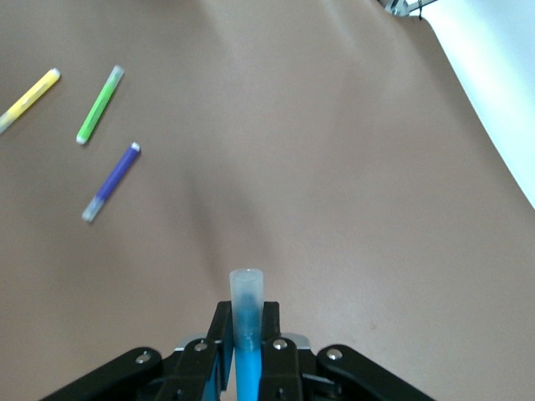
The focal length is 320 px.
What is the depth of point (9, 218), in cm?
48.7
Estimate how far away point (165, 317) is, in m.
0.46
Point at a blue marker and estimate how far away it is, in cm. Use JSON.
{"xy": [115, 175], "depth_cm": 48.0}
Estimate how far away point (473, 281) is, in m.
0.45
